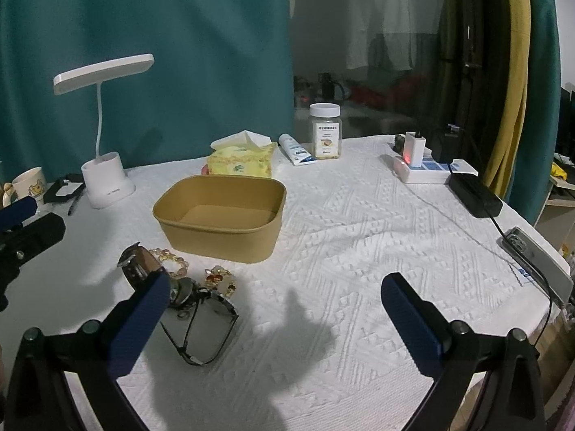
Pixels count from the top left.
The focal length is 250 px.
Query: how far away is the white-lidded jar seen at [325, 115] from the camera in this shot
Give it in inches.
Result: The distance between the lens and the white-lidded jar seen at [325, 115] is 18.9 in.
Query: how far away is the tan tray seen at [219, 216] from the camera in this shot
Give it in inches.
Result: The distance between the lens and the tan tray seen at [219, 216] is 14.3 in.
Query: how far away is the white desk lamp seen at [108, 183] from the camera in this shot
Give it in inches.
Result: The distance between the lens and the white desk lamp seen at [108, 183] is 16.9 in.
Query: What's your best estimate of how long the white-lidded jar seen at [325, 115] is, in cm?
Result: The longest visible dimension of the white-lidded jar seen at [325, 115] is 12.1 cm.
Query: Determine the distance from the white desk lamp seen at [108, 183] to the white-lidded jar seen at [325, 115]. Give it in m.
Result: The distance from the white desk lamp seen at [108, 183] to the white-lidded jar seen at [325, 115] is 0.469 m.
